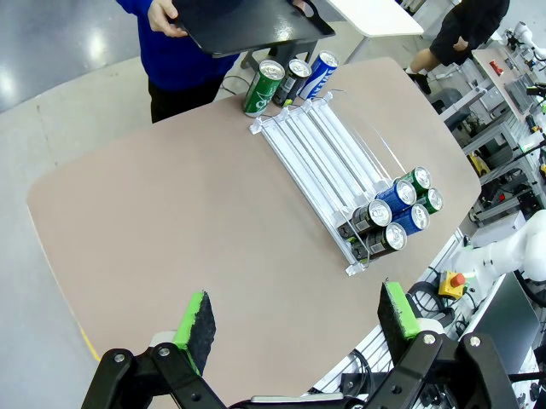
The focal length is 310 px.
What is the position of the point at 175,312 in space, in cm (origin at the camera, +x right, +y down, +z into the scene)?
(-16.2, 17.3, 47.8)

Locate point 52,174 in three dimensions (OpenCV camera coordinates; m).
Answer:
(-0.408, -0.063, 0.468)

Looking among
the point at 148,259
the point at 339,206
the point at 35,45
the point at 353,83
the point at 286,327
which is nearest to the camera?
the point at 148,259

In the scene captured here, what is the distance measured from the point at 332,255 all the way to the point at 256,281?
17.2 centimetres

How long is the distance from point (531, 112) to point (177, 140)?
2.90 meters

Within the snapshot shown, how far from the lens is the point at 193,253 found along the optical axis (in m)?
0.52

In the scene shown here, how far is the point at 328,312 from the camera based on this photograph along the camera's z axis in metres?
0.57

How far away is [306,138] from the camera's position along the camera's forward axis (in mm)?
691

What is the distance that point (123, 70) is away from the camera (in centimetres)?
158.0

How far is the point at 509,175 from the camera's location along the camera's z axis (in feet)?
7.54

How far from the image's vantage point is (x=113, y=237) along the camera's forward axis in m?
0.48

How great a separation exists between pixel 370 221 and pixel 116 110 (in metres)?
1.51

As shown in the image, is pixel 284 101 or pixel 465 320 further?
pixel 465 320

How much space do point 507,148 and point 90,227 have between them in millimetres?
3017

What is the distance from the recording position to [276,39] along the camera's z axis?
0.57 m

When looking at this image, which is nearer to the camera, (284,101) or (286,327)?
(286,327)

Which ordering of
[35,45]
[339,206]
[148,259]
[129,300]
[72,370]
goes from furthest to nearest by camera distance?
[35,45] > [72,370] > [339,206] > [148,259] > [129,300]

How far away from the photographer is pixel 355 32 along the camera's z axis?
2.65m

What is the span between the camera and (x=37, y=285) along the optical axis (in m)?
1.06

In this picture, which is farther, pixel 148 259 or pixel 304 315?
pixel 304 315

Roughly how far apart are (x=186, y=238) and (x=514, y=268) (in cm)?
93.1

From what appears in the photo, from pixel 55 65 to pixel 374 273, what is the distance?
202.6 cm

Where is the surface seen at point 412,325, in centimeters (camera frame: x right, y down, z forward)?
(5.4, 4.5, 10.5)
